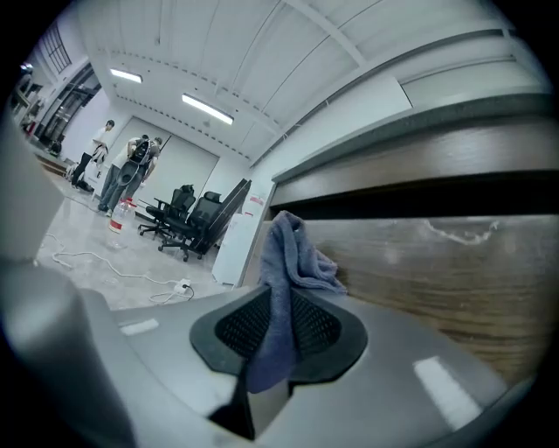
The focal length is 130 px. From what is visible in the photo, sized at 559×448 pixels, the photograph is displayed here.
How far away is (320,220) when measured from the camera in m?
0.129

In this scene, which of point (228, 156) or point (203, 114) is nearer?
point (203, 114)

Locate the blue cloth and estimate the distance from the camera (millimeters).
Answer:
(293,258), 100 millimeters

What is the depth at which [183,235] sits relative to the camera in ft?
5.060

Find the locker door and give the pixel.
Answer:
[454,281]

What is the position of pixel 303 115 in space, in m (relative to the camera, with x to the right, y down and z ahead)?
(0.302, -1.649, 1.656)

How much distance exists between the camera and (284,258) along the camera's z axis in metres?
0.103

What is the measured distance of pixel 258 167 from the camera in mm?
3026

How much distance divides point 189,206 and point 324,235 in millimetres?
2877

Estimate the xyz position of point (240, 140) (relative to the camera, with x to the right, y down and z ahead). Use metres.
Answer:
(-1.047, -2.007, 2.788)

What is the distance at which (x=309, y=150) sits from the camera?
1.314 meters

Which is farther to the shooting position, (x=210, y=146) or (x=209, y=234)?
(x=210, y=146)

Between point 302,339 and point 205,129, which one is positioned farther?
point 205,129

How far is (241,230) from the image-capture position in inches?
55.32

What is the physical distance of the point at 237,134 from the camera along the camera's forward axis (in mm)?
2607

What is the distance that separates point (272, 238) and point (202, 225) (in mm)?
2034

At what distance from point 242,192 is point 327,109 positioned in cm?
189.6

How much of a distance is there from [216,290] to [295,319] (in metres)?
1.317

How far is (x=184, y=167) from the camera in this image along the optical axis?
8.858ft
